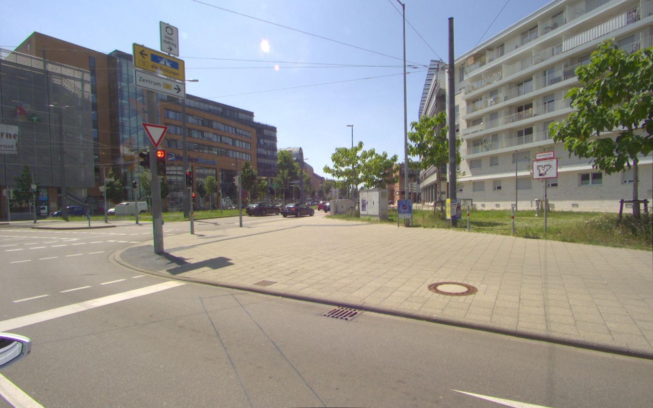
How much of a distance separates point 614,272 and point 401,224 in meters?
11.8

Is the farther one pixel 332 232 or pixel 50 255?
pixel 332 232

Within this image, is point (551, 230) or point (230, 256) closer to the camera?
point (230, 256)

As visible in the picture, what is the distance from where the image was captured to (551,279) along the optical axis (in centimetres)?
585

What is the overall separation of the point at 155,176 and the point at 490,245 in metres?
47.5

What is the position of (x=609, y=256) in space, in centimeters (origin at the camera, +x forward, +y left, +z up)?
(758, -642, -100)

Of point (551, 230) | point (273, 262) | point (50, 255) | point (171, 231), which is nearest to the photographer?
point (273, 262)

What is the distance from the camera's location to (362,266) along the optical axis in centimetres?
740

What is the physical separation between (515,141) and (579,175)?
29.2 ft

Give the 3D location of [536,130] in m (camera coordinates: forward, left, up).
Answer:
(37.84, -23.80, 8.69)

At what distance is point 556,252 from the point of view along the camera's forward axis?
322 inches

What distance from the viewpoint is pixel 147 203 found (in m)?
48.6

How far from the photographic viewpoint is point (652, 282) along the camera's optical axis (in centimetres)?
554

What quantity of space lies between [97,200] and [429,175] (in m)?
63.9

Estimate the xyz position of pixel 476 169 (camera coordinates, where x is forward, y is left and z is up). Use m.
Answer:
(47.02, -21.02, 5.58)

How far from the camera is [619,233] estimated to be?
9621 mm

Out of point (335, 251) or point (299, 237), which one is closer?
point (335, 251)

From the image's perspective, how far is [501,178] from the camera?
142 feet

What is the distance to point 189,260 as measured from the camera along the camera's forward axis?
8.93m

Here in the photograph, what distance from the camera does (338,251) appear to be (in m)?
9.39

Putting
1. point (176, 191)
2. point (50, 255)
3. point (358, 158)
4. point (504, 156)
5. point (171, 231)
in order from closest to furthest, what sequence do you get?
1. point (50, 255)
2. point (171, 231)
3. point (358, 158)
4. point (504, 156)
5. point (176, 191)

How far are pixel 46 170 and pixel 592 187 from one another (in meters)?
72.4

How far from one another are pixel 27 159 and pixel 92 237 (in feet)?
159
